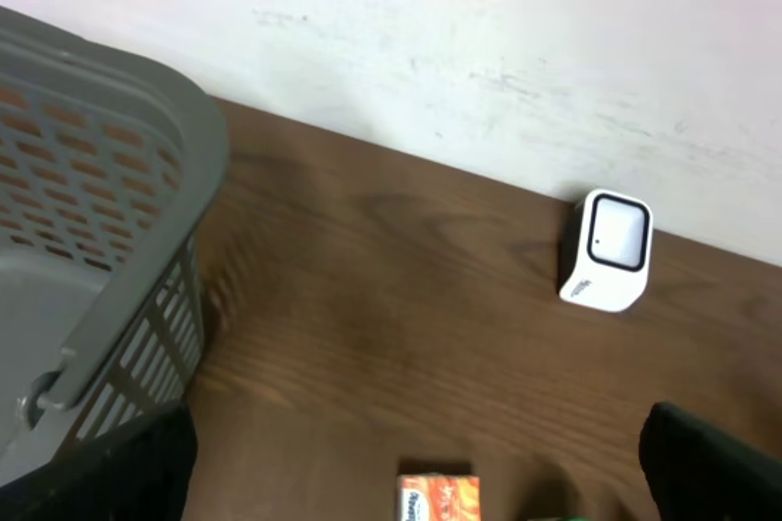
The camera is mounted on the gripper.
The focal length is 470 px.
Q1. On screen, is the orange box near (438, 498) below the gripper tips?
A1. Yes.

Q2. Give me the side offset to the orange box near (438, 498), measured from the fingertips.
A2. Looks like 20 mm to the right.

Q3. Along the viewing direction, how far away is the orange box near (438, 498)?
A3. The orange box near (438, 498) sits about 404 mm away.

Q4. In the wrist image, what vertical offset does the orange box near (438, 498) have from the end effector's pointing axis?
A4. Move 290 mm down.

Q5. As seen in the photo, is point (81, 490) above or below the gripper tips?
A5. In the photo, point (81, 490) is below the gripper tips.

